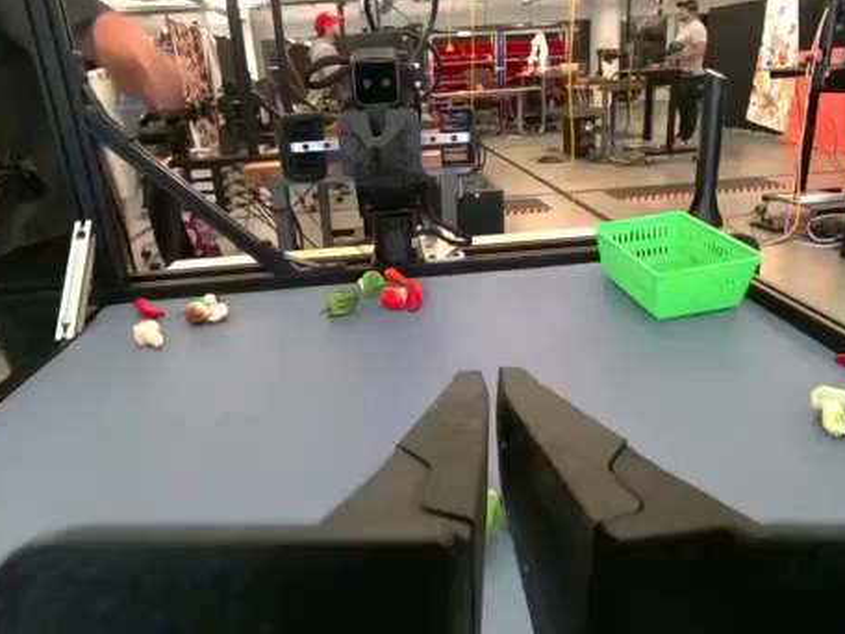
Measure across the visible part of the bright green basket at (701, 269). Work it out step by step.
Actual size ≈ 14.7 cm
Opposite edges: (607, 275), (759, 252)
Apparent size = sqrt((759 - 607)^2 + (275 - 252)^2) = 154 px
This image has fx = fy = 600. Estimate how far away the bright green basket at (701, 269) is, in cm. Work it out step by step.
Distance from the camera = focal length * actual size / apparent size = 600 * 14.7 / 154 = 57.3 cm
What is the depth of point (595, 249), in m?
0.772
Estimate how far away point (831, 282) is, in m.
2.966
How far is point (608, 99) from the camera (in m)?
4.200
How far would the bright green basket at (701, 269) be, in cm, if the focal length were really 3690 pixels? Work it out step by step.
Distance from the camera = focal length * actual size / apparent size = 3690 * 14.7 / 154 = 352.2 cm
